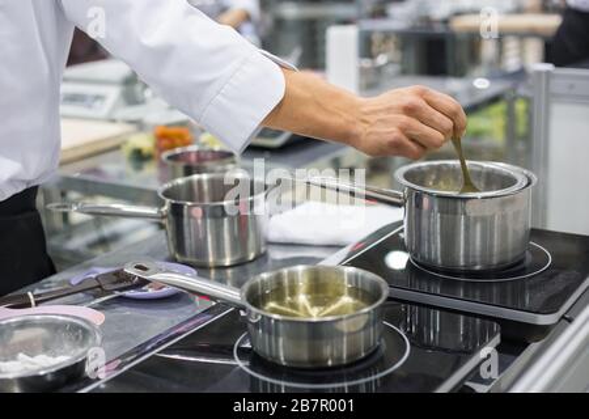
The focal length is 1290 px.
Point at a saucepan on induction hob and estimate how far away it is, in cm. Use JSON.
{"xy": [299, 312], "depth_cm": 138.2}
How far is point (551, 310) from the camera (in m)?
1.413
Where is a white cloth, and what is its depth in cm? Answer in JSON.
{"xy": [329, 223], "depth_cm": 190.8}
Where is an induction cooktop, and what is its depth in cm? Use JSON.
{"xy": [388, 368], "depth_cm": 132.1}
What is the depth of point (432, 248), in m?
1.523
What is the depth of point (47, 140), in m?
1.710
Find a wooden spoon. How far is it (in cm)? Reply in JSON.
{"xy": [465, 169], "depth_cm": 158.9}
